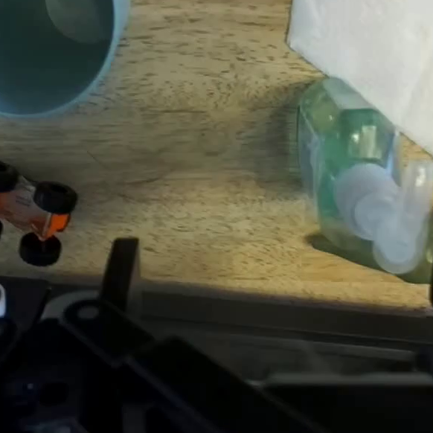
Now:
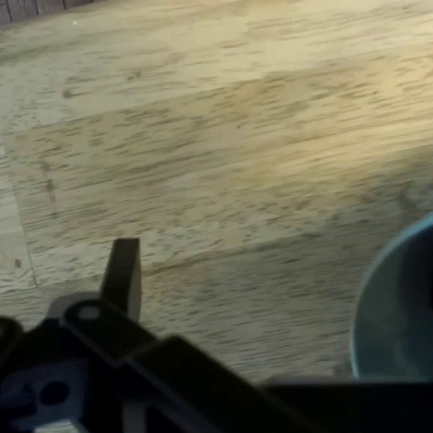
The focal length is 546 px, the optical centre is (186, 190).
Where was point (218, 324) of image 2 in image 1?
out of view
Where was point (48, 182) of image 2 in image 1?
out of view
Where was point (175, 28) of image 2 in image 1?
out of view
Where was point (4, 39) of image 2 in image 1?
out of view
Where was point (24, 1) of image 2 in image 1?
out of view
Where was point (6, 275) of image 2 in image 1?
out of view
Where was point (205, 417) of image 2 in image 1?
on the gripper
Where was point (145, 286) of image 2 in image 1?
out of view
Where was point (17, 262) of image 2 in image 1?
out of view
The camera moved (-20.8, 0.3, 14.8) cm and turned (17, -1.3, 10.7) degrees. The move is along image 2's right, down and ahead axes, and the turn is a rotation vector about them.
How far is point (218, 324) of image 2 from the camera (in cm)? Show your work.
Same point in image 1: out of view, so can't triangulate
Depth ≈ 22.2 cm
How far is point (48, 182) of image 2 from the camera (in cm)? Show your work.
Same point in image 1: out of view, so can't triangulate
Depth ≈ 22.0 cm
